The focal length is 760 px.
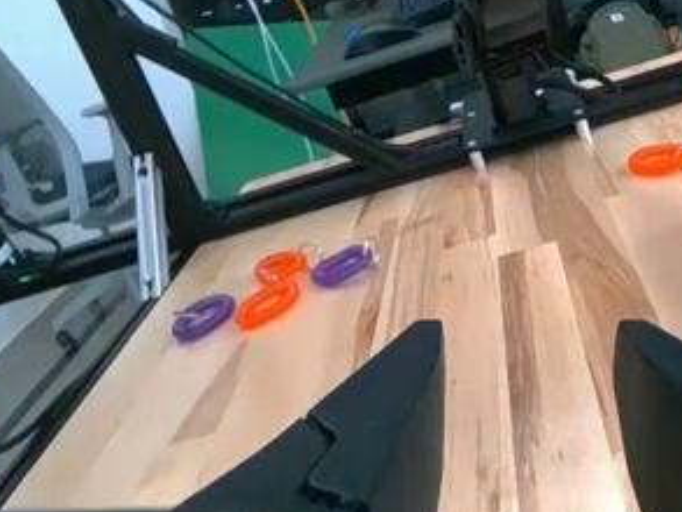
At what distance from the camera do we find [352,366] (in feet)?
1.577

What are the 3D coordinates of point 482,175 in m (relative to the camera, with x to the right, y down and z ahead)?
(0.133, -0.075, 0.696)

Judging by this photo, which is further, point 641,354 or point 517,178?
point 517,178

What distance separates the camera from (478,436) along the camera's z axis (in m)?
0.372

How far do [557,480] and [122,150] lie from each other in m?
0.595

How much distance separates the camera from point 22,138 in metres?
2.611

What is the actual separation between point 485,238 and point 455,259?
0.031 metres

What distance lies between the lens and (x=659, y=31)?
2.932 m

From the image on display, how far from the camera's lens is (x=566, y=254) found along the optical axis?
49.7 cm

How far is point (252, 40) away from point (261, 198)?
243.5 centimetres

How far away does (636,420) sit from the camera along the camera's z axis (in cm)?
9.2

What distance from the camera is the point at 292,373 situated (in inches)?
19.71

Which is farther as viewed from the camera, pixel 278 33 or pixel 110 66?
pixel 278 33

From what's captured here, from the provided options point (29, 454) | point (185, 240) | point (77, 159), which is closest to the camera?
point (29, 454)

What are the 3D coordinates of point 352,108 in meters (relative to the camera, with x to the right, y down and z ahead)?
(0.020, -0.214, 1.106)

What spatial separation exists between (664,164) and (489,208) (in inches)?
5.70

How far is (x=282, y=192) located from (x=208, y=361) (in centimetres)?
31.0

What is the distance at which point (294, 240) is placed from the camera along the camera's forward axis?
0.723m

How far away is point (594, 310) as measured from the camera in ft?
1.402

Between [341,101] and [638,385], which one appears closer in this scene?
[638,385]

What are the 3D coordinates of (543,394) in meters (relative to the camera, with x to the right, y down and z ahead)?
(0.104, 0.071, 0.380)

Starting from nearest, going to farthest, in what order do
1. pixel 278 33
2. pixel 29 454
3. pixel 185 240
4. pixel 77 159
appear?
pixel 29 454 → pixel 185 240 → pixel 77 159 → pixel 278 33

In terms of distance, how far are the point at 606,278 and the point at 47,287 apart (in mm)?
640
